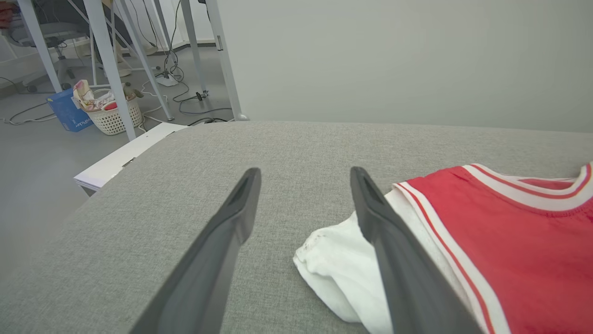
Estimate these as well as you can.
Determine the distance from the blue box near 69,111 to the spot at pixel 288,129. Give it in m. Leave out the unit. 1.432
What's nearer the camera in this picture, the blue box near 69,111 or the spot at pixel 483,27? spot at pixel 483,27
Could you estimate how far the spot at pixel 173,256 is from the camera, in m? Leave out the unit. 0.191
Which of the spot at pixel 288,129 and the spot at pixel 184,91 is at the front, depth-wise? spot at pixel 288,129
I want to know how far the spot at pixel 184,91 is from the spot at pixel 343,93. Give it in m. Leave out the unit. 1.417
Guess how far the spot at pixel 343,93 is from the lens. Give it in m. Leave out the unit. 0.568
